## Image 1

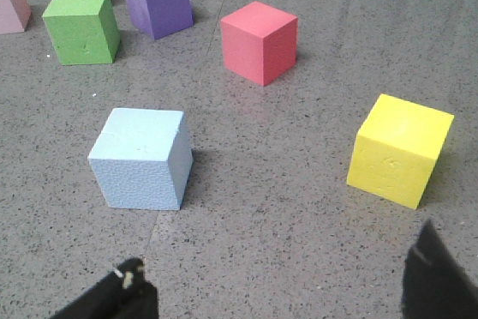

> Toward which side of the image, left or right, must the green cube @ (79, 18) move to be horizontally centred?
right
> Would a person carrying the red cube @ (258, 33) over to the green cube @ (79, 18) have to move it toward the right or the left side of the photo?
left
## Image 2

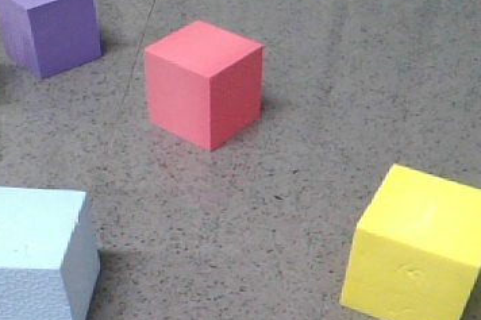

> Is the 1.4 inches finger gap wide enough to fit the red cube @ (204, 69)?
no
